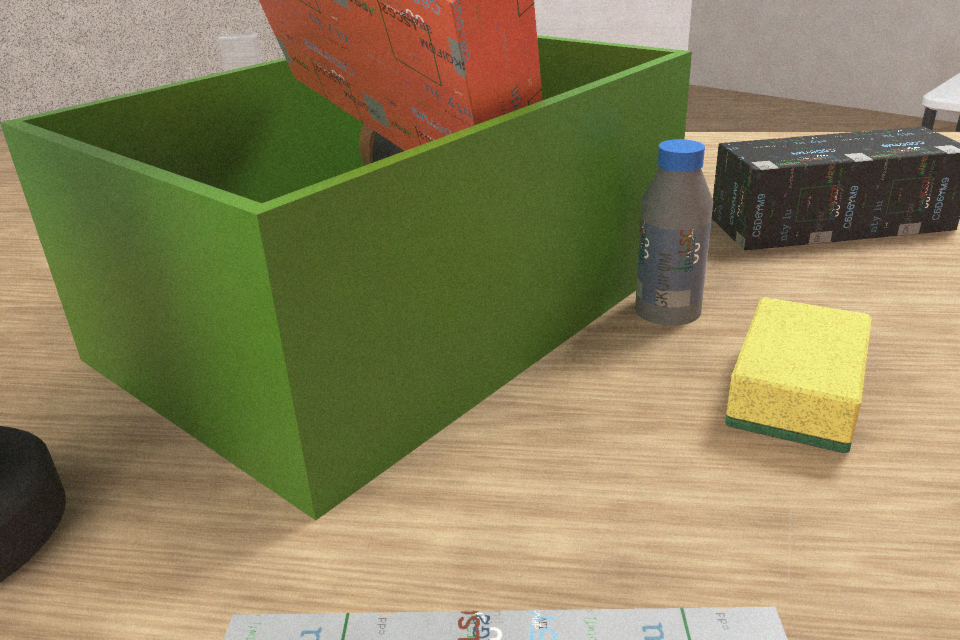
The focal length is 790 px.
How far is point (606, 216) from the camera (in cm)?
55.1
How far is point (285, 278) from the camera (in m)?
0.350
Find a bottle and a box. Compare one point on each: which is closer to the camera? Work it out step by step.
Bottle: pixel (674, 236), depth ≈ 53.7 cm
Box: pixel (837, 187), depth ≈ 65.7 cm
Compare the depths: 53.7 < 65.7
Answer: bottle
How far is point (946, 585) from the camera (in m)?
0.359
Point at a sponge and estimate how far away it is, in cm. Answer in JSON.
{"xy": [801, 374], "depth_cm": 44.7}
